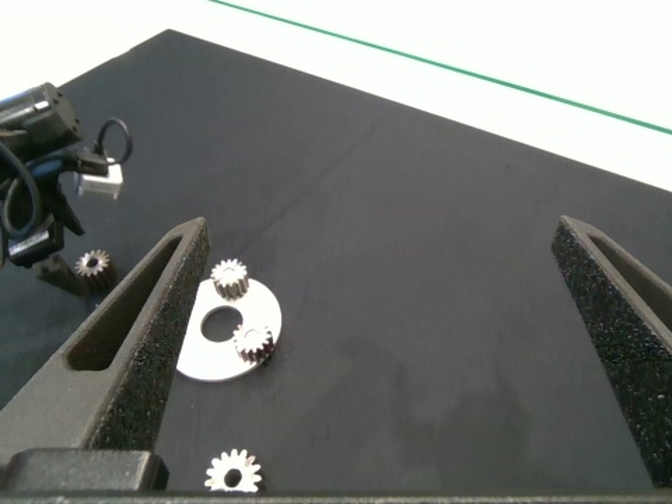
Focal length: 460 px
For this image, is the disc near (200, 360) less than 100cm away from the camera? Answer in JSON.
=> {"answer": true}
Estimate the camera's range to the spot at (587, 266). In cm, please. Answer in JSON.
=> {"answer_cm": 10.7}
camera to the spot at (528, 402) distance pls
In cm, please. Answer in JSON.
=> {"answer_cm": 46.6}
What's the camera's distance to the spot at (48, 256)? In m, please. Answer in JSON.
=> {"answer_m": 0.484}
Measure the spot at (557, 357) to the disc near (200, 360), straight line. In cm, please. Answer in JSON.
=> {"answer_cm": 39.4}
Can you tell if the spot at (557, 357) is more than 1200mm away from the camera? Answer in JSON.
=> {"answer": false}
